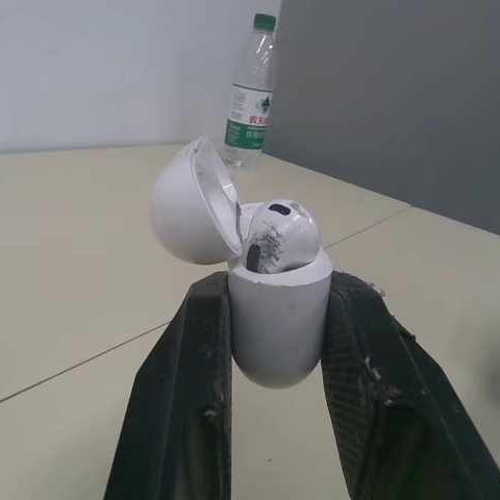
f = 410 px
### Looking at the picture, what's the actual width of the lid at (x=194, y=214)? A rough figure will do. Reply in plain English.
A grasp on the lid at (x=194, y=214) requires a jaw opening of about 17 mm.

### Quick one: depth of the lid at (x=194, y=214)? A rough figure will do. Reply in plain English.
The lid at (x=194, y=214) sits 72 mm from the camera.

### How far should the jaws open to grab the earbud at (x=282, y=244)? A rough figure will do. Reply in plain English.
A grasp on the earbud at (x=282, y=244) requires a jaw opening of about 13 mm.

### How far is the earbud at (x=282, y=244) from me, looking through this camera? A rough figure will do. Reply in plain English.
From where the picture was taken, the earbud at (x=282, y=244) is about 75 mm away.

